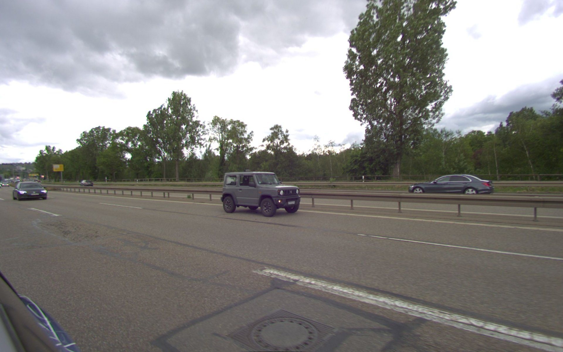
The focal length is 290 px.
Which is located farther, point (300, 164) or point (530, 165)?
point (300, 164)

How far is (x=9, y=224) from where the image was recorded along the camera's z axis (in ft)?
32.5

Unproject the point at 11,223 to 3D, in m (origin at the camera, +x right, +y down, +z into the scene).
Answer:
(-9.16, 1.64, 10.09)

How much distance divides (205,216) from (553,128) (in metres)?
28.7

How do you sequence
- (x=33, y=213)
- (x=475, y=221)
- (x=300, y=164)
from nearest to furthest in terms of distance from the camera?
1. (x=475, y=221)
2. (x=33, y=213)
3. (x=300, y=164)

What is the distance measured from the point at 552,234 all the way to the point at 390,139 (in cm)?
2547

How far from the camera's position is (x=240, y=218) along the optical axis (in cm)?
1062

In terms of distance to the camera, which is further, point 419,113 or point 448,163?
point 448,163

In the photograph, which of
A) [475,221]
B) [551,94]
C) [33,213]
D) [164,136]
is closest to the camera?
[475,221]

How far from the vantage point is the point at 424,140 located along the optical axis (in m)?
31.7

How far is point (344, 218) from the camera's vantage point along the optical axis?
10.00 meters

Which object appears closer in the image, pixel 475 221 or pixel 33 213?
pixel 475 221

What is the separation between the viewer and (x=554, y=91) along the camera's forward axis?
969 inches

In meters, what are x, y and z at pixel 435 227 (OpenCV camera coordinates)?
(4.35, 1.40, 8.03)

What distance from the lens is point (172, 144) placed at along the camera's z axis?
199 feet

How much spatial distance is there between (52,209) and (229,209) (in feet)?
32.2

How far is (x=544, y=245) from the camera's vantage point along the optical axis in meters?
5.92

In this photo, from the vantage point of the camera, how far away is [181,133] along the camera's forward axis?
5976cm

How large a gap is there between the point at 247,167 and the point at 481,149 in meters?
35.0

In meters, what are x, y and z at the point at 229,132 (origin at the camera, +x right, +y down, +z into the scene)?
(-8.42, -7.28, 51.82)

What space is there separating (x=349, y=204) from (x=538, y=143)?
26453 millimetres

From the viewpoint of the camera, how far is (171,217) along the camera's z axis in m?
11.0

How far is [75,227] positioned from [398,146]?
2942 centimetres
